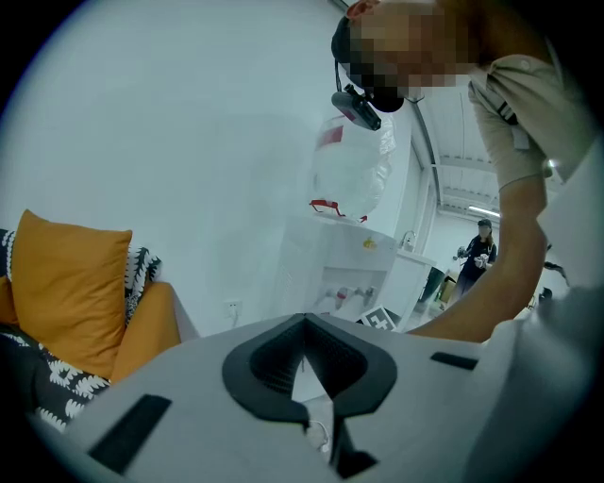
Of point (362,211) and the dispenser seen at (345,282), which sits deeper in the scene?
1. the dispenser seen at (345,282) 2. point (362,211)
2
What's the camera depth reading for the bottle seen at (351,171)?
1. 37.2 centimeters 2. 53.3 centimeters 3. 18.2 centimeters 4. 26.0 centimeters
1
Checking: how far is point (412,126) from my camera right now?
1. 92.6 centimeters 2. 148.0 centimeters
2
